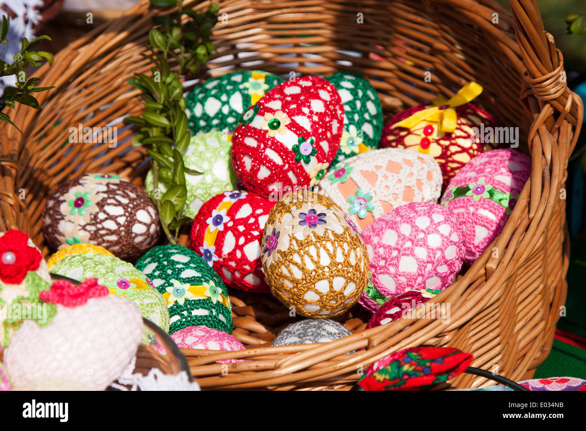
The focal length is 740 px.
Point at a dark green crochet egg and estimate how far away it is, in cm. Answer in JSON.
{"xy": [226, 99], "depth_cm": 43.7}
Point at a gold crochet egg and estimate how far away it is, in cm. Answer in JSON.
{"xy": [313, 255], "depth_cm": 33.8}
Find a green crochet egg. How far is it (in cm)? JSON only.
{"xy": [117, 282], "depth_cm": 34.2}
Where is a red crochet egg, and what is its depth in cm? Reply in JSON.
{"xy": [288, 136], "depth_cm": 38.3}
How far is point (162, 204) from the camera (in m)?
0.412
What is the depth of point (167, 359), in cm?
24.9
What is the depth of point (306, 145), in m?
0.386
